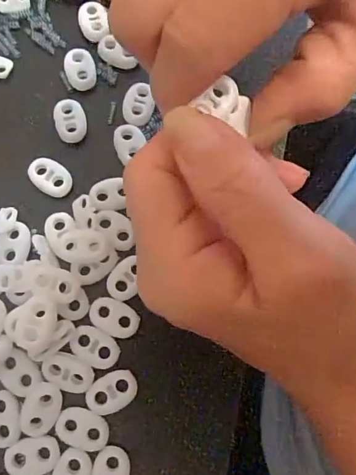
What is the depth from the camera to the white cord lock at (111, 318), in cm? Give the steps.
Edge pixels: (91, 304), (136, 331)
Actual size across the view ≈ 2.3 cm
Size in pixels = √((136 - 91)² + (331 - 304)²) = 52 px
Focal length ≈ 440 px
Depth = focal length × actual size / size in pixels = 440 × 2.3 / 52 = 19.5 cm
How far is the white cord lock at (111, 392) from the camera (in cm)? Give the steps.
Edge pixels: (87, 407), (135, 379)
Actual size across the view ≈ 2.3 cm
Size in pixels = √((135 - 87)² + (407 - 379)²) = 56 px
Depth = focal length × actual size / size in pixels = 440 × 2.3 / 56 = 18.1 cm
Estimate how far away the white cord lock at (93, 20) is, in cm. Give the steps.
Edge pixels: (94, 1), (94, 43)
Actual size across the view ≈ 2.2 cm
Size in pixels = 43 - 1 = 42 px
Depth = focal length × actual size / size in pixels = 440 × 2.2 / 42 = 23.0 cm
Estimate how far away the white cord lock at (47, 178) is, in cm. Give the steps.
Edge pixels: (30, 164), (70, 190)
Actual size across the view ≈ 2.3 cm
Size in pixels = √((70 - 30)² + (190 - 164)²) = 48 px
Depth = focal length × actual size / size in pixels = 440 × 2.3 / 48 = 21.1 cm
